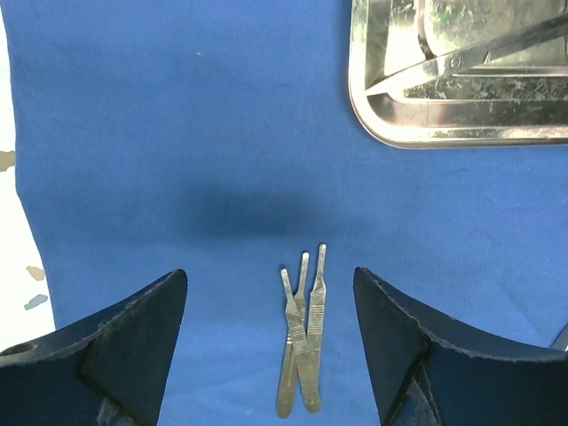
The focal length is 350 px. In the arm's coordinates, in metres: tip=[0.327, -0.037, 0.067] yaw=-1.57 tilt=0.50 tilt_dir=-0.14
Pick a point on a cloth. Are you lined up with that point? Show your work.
Cloth: pixel (192, 139)
Going straight down, the gripper lands at: (267, 230)
Offset right in the picture ≈ -0.037 m
Offset up in the picture ≈ 0.050 m
Picture right, in the arm's axes = (cos(yaw), sin(yaw)) = (cos(-1.57), sin(-1.57)) = (0.001, -1.000)
Picture up, in the arm's axes = (-sin(yaw), cos(yaw)) = (1.000, 0.001)
Move = offset right × picture right + offset up × picture up = -0.037 × (0.001, -1.000) + 0.050 × (1.000, 0.001) = (0.050, 0.037) m
Target = tip + move = (0.327, -0.037) + (0.050, 0.037) = (0.377, 0.000) m
Distance to move = √(0.050² + 0.037²) = 0.062 m
Lined up (within 0.02 m)? 0.062 ≥ 0.02, so no
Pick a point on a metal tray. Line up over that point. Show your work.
Metal tray: pixel (509, 101)
Going straight down, the gripper lands at: (267, 230)
Offset right in the picture ≈ 0.128 m
Offset up in the picture ≈ 0.070 m
Picture right, in the arm's axes = (cos(yaw), sin(yaw)) = (cos(-1.57), sin(-1.57)) = (0.001, -1.000)
Picture up, in the arm's axes = (-sin(yaw), cos(yaw)) = (1.000, 0.001)
Move = offset right × picture right + offset up × picture up = 0.128 × (0.001, -1.000) + 0.070 × (1.000, 0.001) = (0.070, -0.128) m
Target = tip + move = (0.327, -0.037) + (0.070, -0.128) = (0.397, -0.165) m
Distance to move = √(0.070² + (-0.128)²) = 0.146 m
Lined up to begin with (within 0.02 m)? 0.146 ≥ 0.02, so no
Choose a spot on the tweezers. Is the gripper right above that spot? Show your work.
Tweezers: pixel (462, 59)
Going straight down, the gripper lands at: (267, 230)
Offset right in the picture ≈ 0.098 m
Offset up in the picture ≈ 0.090 m
Picture right, in the arm's axes = (cos(yaw), sin(yaw)) = (cos(-1.57), sin(-1.57)) = (0.001, -1.000)
Picture up, in the arm's axes = (-sin(yaw), cos(yaw)) = (1.000, 0.001)
Move = offset right × picture right + offset up × picture up = 0.098 × (0.001, -1.000) + 0.090 × (1.000, 0.001) = (0.090, -0.098) m
Target = tip + move = (0.327, -0.037) + (0.090, -0.098) = (0.417, -0.135) m
Distance to move = √(0.090² + (-0.098)²) = 0.133 m
Lined up (within 0.02 m)? 0.133 ≥ 0.02, so no
